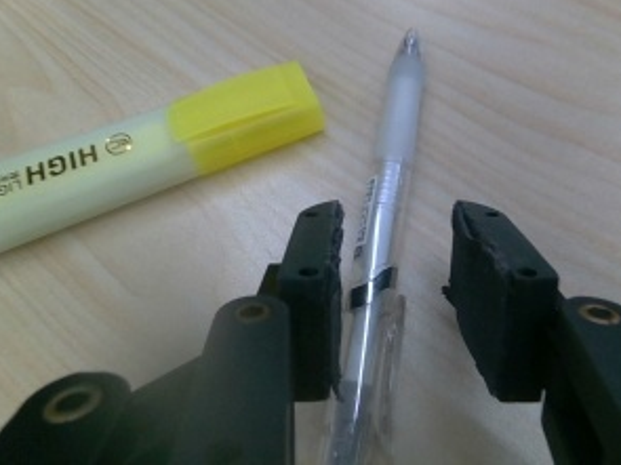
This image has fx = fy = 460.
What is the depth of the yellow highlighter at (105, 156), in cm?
13.0
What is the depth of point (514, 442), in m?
0.103
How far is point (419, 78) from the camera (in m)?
0.150
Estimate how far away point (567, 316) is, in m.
0.069
